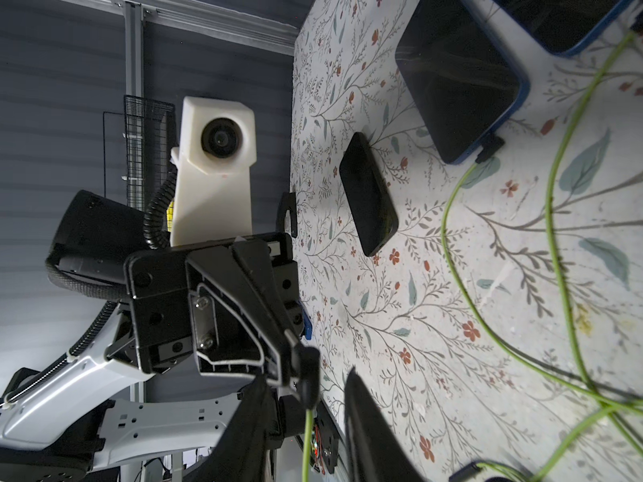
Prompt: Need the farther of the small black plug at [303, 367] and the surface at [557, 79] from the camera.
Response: The surface at [557, 79], I'd say.

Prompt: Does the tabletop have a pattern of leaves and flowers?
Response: Yes, it does.

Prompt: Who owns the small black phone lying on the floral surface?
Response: The photo can't tell.

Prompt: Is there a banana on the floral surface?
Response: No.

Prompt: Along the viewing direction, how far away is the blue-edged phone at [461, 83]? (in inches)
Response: Around 8.4 in.

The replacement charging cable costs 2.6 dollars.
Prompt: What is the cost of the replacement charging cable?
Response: 2.6 dollars

